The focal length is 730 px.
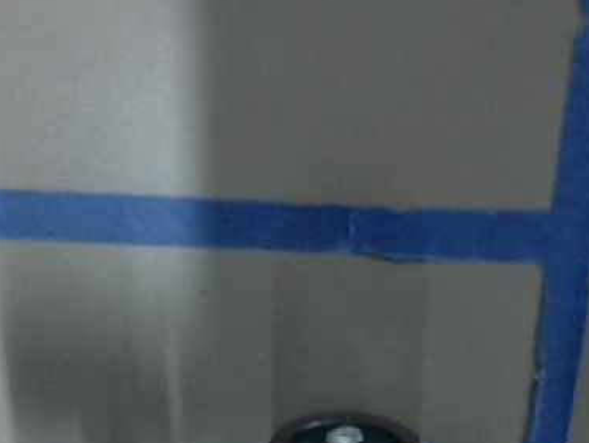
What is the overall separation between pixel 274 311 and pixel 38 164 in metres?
0.05

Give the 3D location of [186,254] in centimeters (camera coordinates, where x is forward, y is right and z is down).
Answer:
(14.3, -2.1, 0.7)

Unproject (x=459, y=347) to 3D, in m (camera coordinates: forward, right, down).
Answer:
(0.145, 0.033, 0.025)

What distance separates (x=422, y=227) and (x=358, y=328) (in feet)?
0.08

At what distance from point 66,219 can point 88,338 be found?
24mm

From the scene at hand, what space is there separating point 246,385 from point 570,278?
6.8 cm

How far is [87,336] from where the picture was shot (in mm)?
147

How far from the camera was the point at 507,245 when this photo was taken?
0.459ft

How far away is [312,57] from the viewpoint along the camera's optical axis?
134mm

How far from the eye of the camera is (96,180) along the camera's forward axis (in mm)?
140

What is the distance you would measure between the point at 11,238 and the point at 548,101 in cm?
10.5

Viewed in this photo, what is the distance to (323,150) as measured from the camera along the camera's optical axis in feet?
0.45

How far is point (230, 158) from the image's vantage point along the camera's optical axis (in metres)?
0.14

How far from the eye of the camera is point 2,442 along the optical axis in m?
0.15

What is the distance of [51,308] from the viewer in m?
0.15

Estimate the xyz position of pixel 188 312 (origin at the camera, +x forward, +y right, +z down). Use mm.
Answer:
(145, -21, 18)

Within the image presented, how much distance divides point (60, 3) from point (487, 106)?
80 mm

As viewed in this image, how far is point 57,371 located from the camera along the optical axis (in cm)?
14.9
